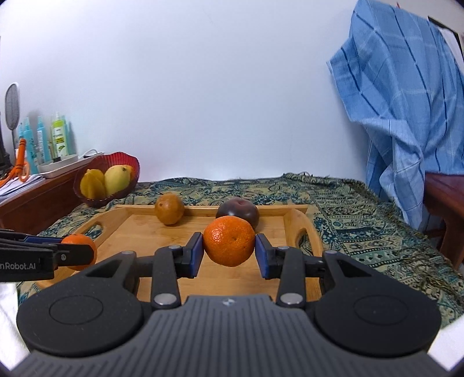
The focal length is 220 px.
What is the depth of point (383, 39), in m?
0.413
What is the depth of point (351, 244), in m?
0.280
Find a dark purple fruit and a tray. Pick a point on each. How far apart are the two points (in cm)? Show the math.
Dark purple fruit: at (239, 207), depth ≈ 31.5 cm
Tray: at (134, 228), depth ≈ 36.2 cm
Offset across the image ≈ 19.3 cm
Depth offset = 36.2 - 31.5 = 4.7 cm
Straight-line distance = √(offset across the image² + depth offset²) = √(19.3² + 4.7²) = 19.9 cm
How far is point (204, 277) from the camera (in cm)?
24.4
